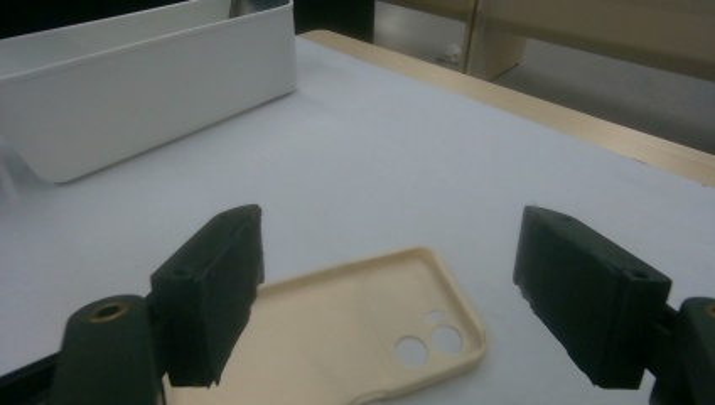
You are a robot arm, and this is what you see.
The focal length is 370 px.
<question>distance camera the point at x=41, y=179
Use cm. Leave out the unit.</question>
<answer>32.0</answer>
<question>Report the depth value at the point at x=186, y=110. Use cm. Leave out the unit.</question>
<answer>34.8</answer>
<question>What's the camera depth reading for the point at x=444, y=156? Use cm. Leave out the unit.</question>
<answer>33.2</answer>
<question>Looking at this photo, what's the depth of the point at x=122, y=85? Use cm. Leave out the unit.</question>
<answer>30.0</answer>
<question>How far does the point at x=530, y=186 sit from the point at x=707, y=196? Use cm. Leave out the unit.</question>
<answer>13.2</answer>
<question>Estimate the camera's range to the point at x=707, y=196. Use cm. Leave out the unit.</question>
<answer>28.3</answer>
